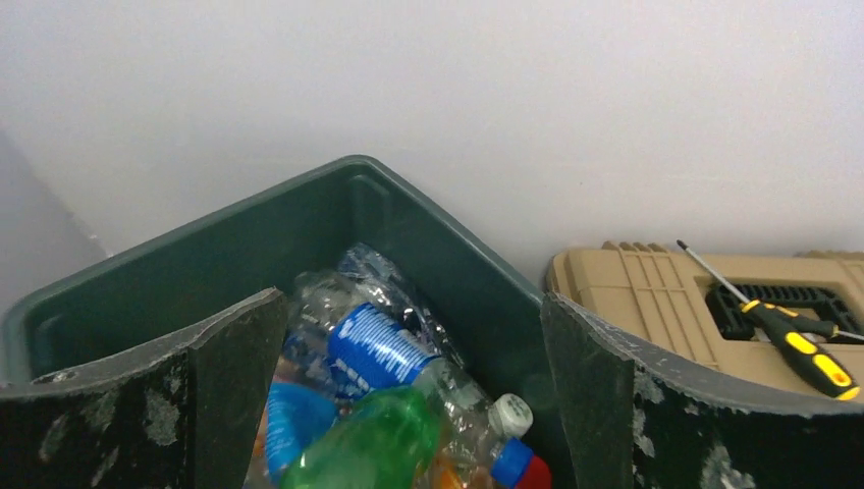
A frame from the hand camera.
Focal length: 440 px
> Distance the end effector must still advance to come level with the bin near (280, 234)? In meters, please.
0.150
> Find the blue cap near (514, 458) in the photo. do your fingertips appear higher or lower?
higher
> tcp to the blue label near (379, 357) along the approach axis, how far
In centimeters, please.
6.6
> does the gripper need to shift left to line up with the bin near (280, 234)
yep
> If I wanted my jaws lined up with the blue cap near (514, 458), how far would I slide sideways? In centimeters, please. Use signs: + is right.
6.3
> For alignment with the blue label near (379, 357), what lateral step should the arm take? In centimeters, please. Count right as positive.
-3.4
